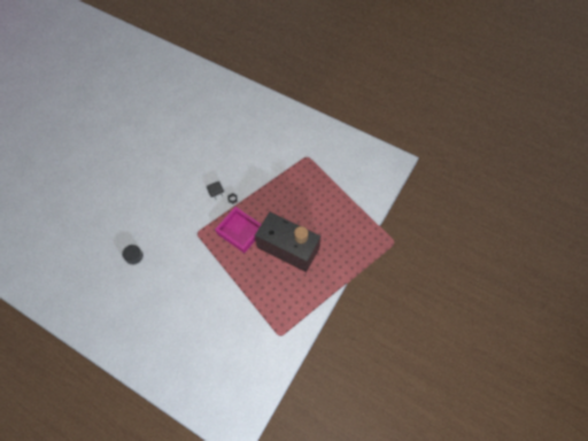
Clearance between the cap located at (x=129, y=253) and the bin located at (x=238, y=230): 18.9 cm
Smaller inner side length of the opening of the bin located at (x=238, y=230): 6.8 cm
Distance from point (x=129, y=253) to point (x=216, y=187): 27.7 cm
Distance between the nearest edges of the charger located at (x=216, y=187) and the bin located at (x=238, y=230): 5.3 cm
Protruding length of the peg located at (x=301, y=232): 2.7 cm
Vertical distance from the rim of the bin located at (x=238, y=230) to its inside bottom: 2.1 cm
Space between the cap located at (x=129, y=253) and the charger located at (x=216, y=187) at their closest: 22.2 cm
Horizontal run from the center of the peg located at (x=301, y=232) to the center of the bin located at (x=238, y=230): 16.4 cm
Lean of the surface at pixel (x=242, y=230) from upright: 90°
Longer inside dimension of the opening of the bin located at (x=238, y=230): 7.9 cm
